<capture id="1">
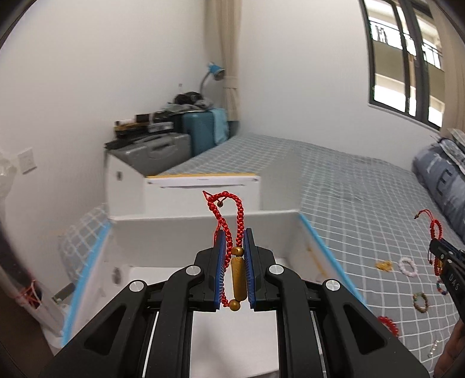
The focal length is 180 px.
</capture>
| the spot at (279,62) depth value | 41.3 inches |
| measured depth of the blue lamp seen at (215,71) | 44.0 inches |
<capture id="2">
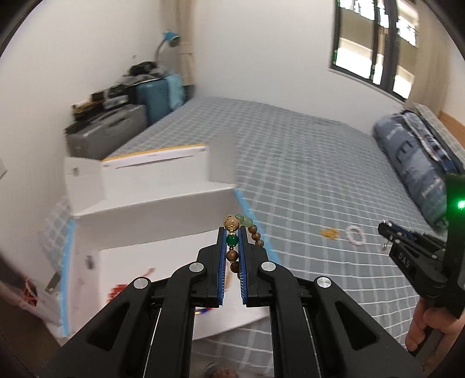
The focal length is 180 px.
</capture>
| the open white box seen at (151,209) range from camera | 11.9 inches |
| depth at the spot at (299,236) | 16.0 inches |
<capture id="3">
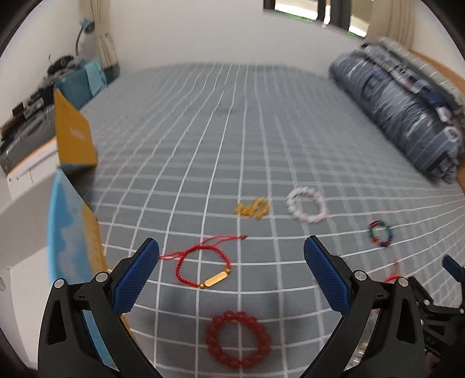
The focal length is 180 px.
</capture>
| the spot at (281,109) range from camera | 22.3 inches |
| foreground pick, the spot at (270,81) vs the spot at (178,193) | The spot at (178,193) |
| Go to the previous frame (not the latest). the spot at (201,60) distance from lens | 41.1 inches |
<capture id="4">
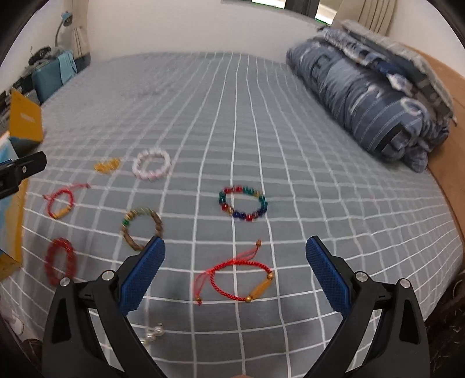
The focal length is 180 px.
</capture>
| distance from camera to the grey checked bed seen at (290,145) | 14.4 inches |
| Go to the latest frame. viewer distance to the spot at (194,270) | 6.9 inches |
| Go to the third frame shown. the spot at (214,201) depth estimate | 10.9 inches |
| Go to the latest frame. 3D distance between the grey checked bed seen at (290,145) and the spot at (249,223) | 8.7 inches |
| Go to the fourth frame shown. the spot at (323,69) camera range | 21.6 inches |
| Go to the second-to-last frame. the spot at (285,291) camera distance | 7.3 inches |
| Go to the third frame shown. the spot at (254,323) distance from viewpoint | 6.3 inches |
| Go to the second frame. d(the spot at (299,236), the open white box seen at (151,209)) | 13.2 inches |
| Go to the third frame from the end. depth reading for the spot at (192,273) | 2.7 inches |
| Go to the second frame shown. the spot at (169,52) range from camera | 38.6 inches |
